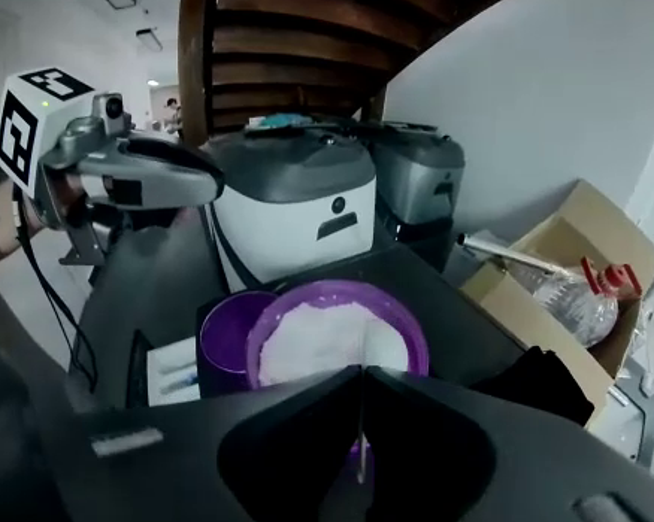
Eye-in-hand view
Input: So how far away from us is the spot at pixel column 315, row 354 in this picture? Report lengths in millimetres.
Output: 245
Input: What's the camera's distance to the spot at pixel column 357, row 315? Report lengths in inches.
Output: 10.5
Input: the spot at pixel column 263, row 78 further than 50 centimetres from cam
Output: Yes.
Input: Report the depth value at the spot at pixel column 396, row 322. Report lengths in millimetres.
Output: 239
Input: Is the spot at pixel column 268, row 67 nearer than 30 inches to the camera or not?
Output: No.
